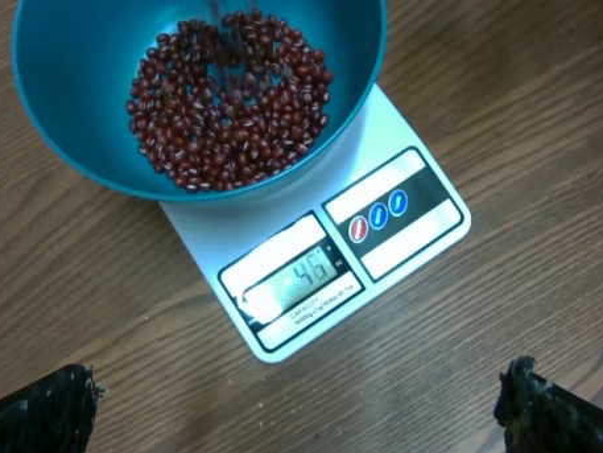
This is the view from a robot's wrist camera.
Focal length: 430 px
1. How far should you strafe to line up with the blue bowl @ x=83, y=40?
left: 116 mm
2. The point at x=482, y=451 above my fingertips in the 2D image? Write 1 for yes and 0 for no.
0
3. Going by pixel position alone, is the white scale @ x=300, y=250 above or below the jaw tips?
above
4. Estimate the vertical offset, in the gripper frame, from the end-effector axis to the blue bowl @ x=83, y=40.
up: 68 mm
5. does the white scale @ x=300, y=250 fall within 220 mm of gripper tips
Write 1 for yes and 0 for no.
1
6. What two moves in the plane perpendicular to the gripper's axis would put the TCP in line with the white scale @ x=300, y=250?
left: 2 mm and down: 44 mm
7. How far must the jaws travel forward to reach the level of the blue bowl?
176 mm
